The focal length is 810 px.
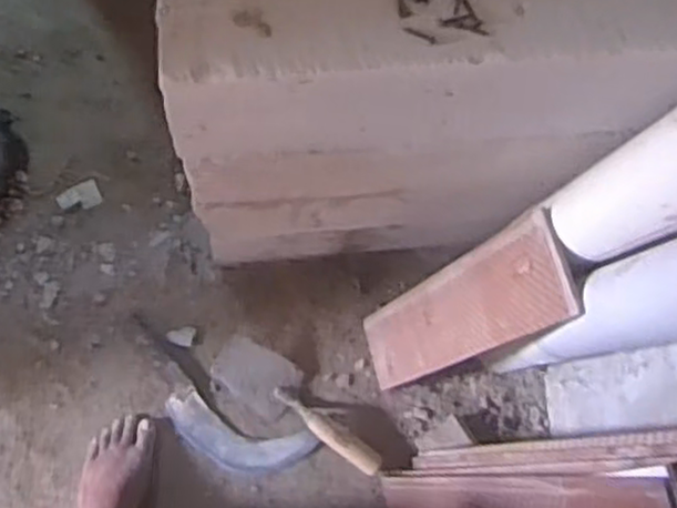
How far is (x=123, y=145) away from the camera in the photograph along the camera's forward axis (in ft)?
4.496

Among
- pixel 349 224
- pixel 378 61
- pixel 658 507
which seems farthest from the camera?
pixel 349 224

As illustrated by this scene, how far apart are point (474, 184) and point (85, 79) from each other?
2.611ft

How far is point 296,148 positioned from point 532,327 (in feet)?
1.237

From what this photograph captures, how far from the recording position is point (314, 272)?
1.388 m

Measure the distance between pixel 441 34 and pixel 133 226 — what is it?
92.8 centimetres

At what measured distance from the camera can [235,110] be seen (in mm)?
627

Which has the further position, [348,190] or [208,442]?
[208,442]

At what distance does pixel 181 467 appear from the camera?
4.332 feet

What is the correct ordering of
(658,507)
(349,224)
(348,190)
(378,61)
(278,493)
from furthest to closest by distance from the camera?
(278,493), (349,224), (348,190), (658,507), (378,61)

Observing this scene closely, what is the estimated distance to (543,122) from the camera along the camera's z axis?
0.752 metres

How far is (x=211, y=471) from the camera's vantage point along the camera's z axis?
131.2cm

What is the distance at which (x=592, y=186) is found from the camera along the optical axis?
816 mm

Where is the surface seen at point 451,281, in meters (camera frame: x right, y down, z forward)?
(0.145, 0.033, 1.076)

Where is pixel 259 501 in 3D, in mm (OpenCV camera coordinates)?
(-127, 386, 1318)

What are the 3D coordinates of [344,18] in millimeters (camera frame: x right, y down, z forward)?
(4, -165, 550)

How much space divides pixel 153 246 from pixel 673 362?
0.817 meters

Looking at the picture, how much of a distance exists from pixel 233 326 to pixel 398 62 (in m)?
0.869

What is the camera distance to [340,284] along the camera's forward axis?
1.387 metres

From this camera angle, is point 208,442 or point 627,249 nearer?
point 627,249

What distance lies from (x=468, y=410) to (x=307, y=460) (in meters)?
0.271

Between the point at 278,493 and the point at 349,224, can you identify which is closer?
the point at 349,224

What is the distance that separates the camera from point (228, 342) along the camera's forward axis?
4.286 ft
